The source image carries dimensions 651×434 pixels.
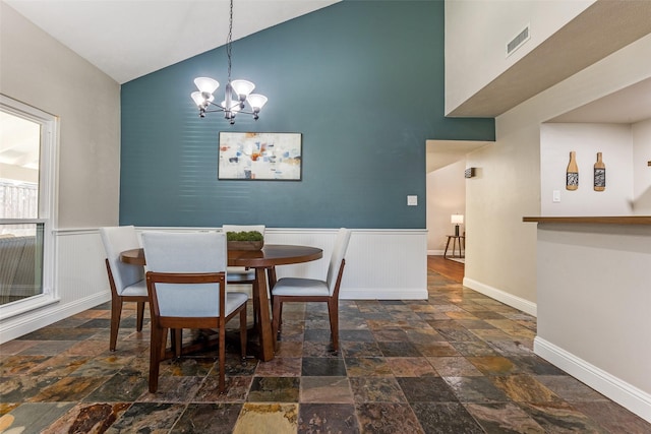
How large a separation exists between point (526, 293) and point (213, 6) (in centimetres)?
443

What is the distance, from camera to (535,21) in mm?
2119

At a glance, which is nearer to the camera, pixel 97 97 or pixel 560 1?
pixel 560 1

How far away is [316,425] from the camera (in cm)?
134

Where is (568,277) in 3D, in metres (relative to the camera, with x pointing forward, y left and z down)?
(1.85, -1.54, 0.39)

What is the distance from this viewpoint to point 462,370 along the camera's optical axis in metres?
1.85

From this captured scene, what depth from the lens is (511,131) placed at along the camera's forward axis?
3.35m

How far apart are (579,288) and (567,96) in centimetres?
182

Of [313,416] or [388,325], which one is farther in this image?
[388,325]

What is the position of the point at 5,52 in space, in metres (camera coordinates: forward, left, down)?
(2.19, 2.40, -1.24)

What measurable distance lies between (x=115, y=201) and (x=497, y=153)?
4.63 meters

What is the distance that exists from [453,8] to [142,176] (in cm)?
417

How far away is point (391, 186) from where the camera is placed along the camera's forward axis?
11.7ft

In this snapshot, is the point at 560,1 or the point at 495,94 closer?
the point at 560,1

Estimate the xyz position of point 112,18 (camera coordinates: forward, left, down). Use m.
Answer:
(2.62, 1.92, -1.78)

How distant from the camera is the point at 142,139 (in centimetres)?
353

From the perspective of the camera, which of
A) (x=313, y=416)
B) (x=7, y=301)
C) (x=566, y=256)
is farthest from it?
(x=7, y=301)

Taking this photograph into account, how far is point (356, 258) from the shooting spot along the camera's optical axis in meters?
3.56

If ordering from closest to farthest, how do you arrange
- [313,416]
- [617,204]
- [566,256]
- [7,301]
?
[313,416]
[566,256]
[7,301]
[617,204]

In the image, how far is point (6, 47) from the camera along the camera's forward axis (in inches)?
86.5

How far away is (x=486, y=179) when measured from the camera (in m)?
3.80

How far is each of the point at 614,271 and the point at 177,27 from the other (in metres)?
4.11

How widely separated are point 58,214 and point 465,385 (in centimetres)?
360
